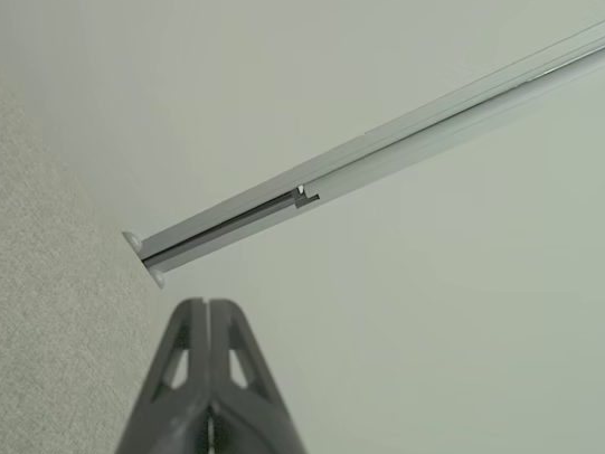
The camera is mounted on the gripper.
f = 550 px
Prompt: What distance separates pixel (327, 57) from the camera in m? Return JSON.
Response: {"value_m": 0.708}

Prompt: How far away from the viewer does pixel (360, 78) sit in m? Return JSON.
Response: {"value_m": 0.726}

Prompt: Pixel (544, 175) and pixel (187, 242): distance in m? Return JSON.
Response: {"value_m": 0.510}

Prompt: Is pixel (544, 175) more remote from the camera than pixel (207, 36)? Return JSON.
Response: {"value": true}

